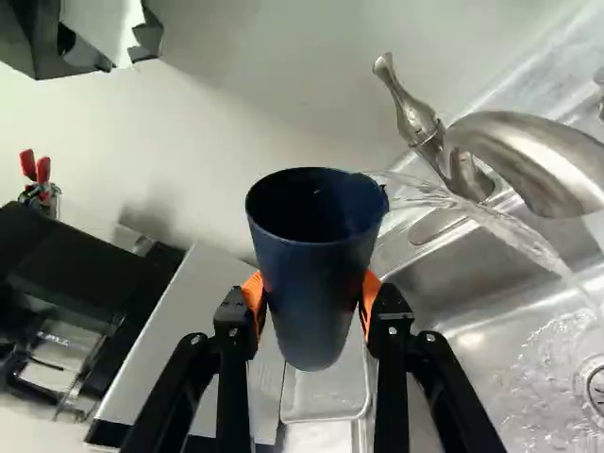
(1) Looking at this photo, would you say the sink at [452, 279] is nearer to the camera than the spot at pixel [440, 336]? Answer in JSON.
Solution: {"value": false}
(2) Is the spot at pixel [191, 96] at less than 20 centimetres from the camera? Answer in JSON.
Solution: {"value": false}
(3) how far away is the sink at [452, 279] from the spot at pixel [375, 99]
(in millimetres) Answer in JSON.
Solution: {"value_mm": 351}
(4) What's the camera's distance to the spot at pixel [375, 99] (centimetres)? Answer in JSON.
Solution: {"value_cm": 37.4}
